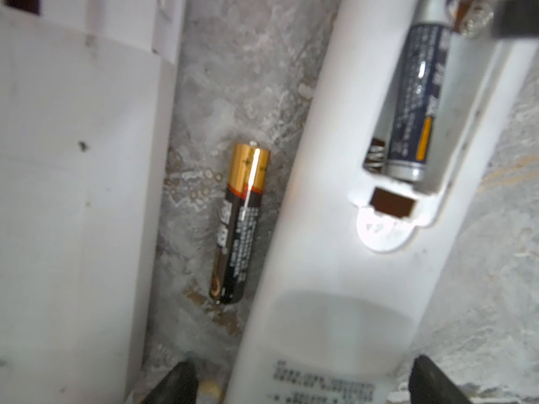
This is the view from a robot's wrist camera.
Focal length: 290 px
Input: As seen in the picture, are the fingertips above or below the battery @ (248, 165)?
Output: Below
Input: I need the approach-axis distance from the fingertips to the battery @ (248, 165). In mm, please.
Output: 10
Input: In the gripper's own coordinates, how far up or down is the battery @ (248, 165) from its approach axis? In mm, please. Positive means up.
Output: 64
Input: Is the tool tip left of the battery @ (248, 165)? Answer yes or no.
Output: No
